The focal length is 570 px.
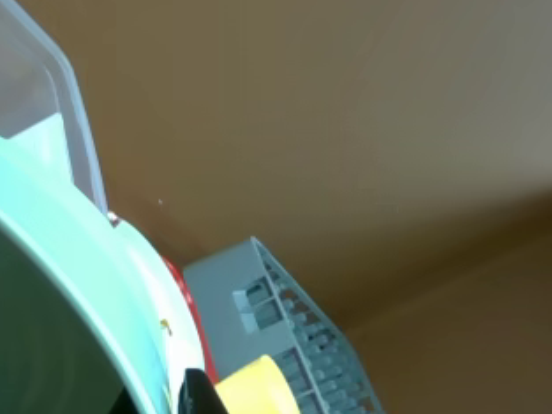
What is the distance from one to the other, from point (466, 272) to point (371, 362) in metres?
0.270

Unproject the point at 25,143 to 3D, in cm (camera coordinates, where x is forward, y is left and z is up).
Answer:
(36.3, 16.8, 4.3)

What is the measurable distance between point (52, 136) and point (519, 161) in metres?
0.888

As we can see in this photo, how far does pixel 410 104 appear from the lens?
85.5cm

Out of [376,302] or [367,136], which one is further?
[376,302]

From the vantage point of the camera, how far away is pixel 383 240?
42.99 inches

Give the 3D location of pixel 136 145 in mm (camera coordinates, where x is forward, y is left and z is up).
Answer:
(717, 179, 79)

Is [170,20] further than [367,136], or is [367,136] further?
[367,136]

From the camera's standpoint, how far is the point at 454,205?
3.575 ft

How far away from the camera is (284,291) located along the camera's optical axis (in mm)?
840

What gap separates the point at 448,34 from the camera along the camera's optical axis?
0.781 metres

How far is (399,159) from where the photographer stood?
3.068ft

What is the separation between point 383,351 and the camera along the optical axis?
1.243m

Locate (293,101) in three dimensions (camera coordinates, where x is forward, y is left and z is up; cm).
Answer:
(76.6, -2.1, 13.9)

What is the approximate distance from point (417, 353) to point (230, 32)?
0.825 metres

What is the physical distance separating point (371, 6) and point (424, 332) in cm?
75.5

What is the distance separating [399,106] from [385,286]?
48.7 cm

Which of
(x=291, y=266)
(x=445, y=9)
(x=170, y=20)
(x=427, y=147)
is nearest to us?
(x=170, y=20)

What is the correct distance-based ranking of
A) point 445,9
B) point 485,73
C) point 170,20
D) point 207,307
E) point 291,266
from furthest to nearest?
point 291,266 → point 485,73 → point 445,9 → point 207,307 → point 170,20

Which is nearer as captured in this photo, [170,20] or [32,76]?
[32,76]

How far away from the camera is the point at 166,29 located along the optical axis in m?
0.616

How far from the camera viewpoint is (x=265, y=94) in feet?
2.427

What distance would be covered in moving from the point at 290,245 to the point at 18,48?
27.37 inches
